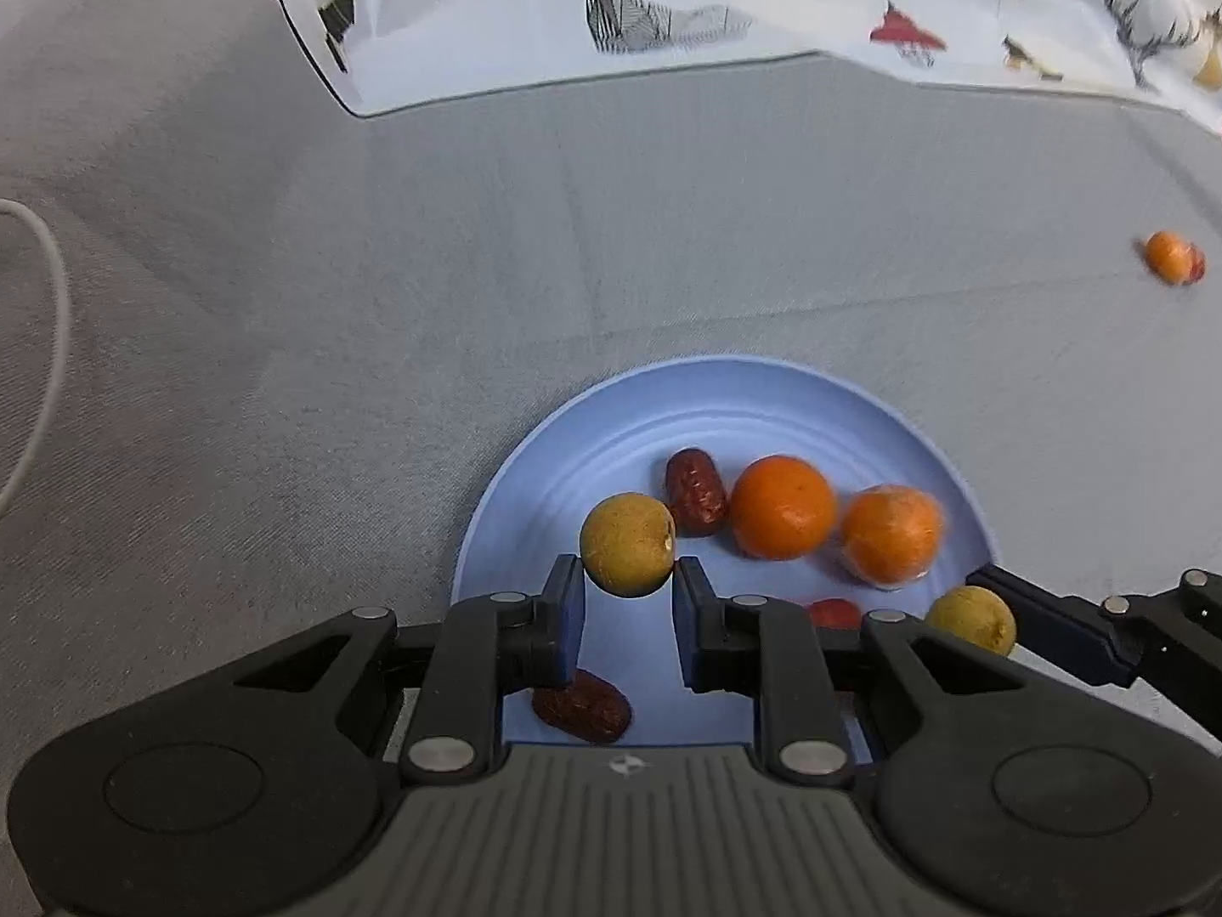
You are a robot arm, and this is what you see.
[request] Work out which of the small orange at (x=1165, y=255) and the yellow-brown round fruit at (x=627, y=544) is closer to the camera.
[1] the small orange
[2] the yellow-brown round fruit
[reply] 2
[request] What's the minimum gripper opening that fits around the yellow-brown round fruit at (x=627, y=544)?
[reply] 0.022 m.
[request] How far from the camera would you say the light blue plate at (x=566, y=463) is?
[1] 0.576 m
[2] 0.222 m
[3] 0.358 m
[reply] 2
